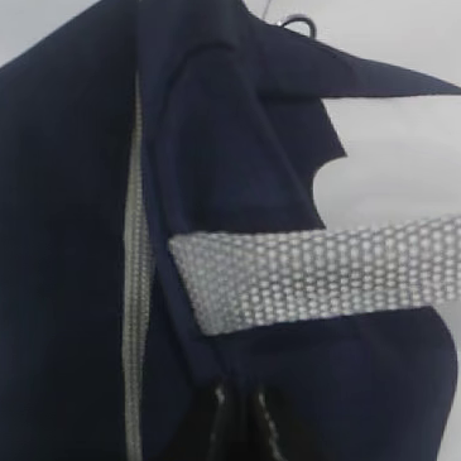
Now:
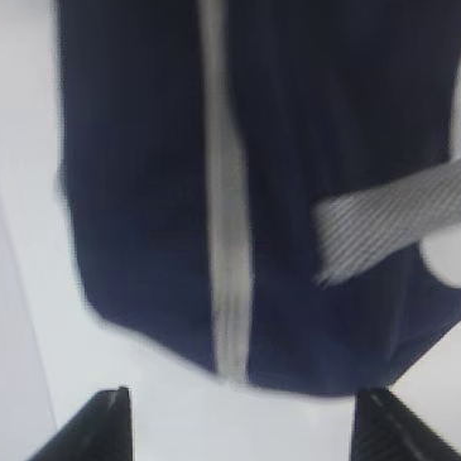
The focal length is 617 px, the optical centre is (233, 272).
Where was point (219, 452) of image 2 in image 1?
out of view
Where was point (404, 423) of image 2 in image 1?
on the gripper
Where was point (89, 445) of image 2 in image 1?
on the gripper
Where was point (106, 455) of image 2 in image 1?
on the gripper
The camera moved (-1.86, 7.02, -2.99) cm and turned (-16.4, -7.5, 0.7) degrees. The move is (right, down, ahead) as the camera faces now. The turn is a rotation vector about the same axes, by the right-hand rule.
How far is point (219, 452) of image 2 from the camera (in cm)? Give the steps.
Match in image 1: out of view, so can't triangulate
Depth: about 38.6 cm
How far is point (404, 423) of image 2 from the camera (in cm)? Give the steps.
Match in image 1: it moves with the camera, so can't triangulate
Depth: about 10.0 cm
